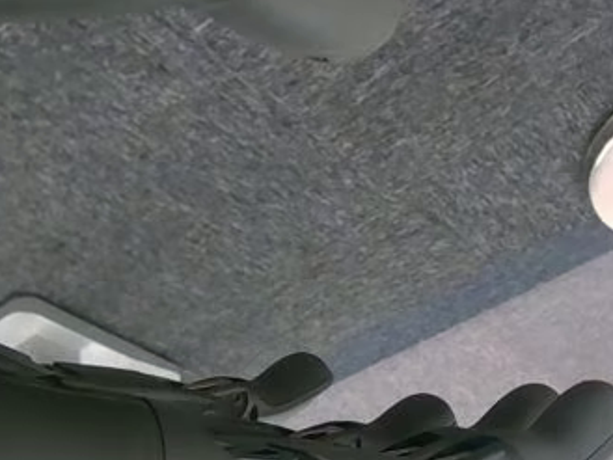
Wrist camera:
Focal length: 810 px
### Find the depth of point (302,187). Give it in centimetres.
101.1 cm

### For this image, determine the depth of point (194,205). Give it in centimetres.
103.0 cm

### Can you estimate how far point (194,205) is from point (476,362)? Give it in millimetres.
587 mm

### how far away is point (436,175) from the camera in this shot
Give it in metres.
1.004 m

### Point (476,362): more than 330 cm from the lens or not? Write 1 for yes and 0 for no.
0

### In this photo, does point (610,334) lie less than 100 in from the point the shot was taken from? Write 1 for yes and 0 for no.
1

